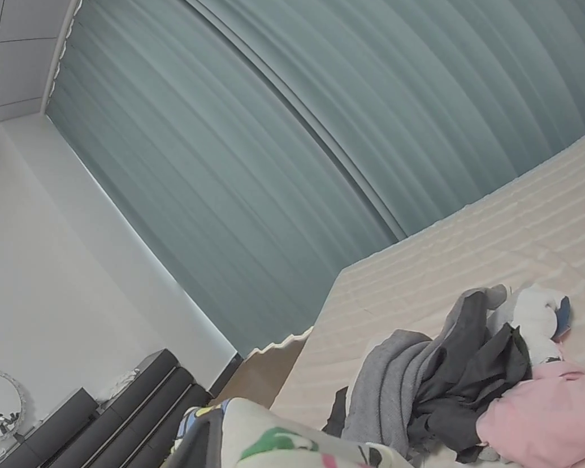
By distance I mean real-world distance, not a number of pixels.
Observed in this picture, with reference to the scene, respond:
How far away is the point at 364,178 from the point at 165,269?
1.650 meters

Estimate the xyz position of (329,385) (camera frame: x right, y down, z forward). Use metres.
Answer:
(0.112, 0.392, 0.724)

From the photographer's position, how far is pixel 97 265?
179.4cm

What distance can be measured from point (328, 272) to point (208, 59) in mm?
1345

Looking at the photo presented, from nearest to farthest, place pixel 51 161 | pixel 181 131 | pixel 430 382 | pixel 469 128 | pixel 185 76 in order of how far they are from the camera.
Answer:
1. pixel 430 382
2. pixel 469 128
3. pixel 185 76
4. pixel 181 131
5. pixel 51 161

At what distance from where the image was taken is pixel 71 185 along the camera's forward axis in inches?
74.06

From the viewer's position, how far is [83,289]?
74.88 inches

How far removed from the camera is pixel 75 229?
1.757 m

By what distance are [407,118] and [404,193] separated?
33.6cm

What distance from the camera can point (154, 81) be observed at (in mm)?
1541

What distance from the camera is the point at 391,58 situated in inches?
45.79

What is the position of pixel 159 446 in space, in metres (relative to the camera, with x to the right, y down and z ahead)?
(-0.820, 1.417, 1.499)

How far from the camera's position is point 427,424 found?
13.88 inches

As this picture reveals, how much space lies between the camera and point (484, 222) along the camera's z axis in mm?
903

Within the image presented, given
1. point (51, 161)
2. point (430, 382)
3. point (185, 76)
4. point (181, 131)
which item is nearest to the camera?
point (430, 382)

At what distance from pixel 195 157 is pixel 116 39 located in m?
0.986

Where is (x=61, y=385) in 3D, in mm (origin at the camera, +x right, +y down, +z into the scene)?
(-1566, 1064, 1456)

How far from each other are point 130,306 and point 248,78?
5.504 ft

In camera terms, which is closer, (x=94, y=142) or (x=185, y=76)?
(x=185, y=76)

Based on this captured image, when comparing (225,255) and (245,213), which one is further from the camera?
(225,255)

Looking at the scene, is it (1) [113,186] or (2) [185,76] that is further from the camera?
(1) [113,186]

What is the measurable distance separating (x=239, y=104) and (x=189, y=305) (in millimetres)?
1557

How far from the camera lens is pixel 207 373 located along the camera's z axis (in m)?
2.027
